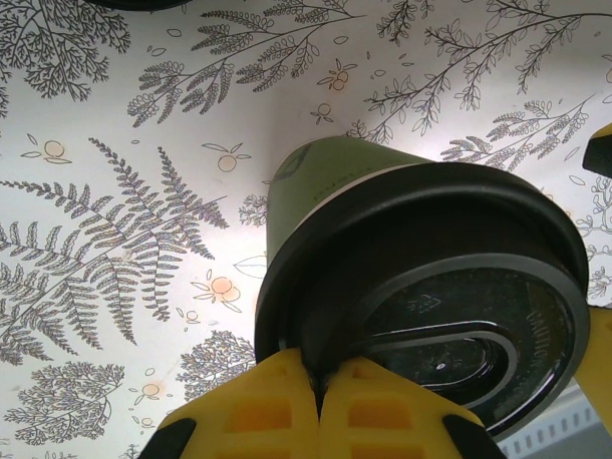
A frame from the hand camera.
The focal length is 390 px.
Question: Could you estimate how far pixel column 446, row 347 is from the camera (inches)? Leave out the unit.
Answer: 3.7

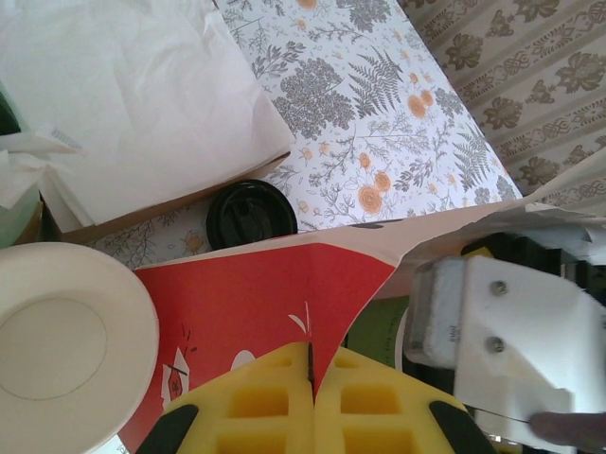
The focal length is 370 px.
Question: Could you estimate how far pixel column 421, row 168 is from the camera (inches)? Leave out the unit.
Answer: 22.2

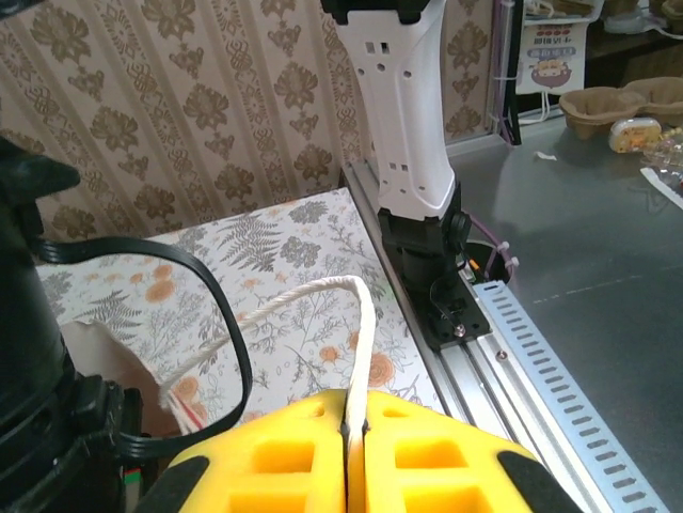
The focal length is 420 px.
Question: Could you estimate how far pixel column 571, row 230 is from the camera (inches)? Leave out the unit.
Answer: 22.0

